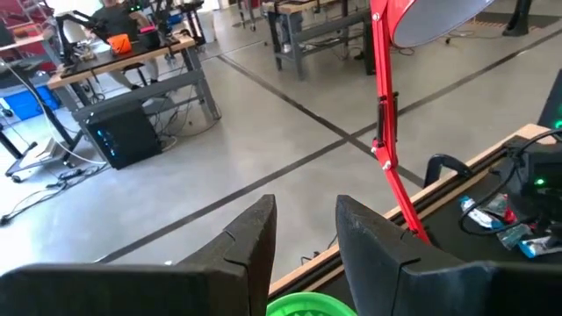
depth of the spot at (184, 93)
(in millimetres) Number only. 3387
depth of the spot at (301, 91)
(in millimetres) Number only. 3370
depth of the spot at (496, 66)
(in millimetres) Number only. 2977
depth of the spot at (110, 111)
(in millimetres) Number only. 2525
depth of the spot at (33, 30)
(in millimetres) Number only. 3431
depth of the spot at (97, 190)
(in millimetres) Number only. 2497
